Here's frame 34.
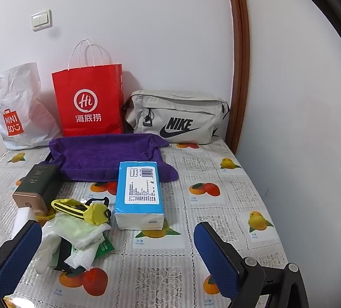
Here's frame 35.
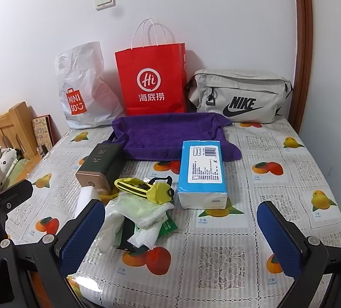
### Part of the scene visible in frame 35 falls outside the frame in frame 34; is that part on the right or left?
left

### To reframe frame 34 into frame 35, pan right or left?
left

